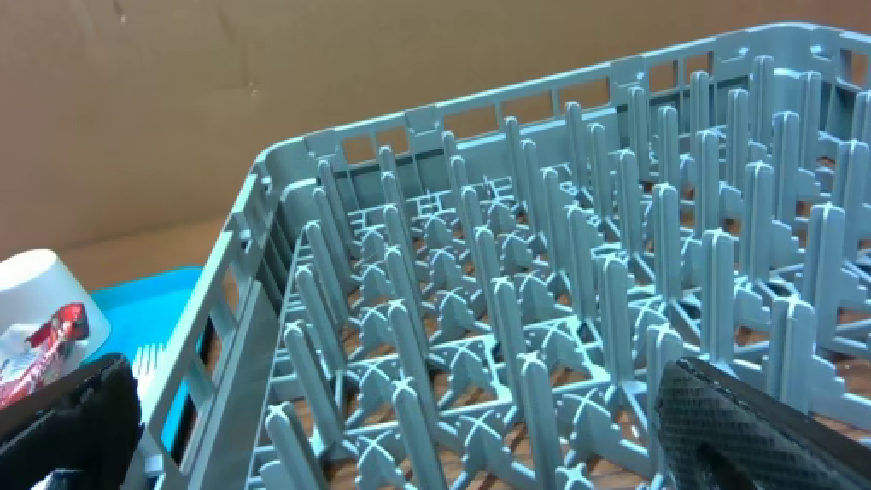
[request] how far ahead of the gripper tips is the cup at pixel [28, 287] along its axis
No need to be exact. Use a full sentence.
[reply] The approach depth from the fingertips to the cup at pixel [28, 287] is about 27 centimetres.
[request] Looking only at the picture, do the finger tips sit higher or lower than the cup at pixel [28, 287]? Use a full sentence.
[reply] The finger tips are lower in the picture.
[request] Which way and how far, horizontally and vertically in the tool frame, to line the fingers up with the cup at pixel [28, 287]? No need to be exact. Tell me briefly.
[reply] Go 28 centimetres left and 17 centimetres down.
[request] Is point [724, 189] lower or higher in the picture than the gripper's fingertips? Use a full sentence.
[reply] In the picture, point [724, 189] appears higher than the gripper's fingertips.
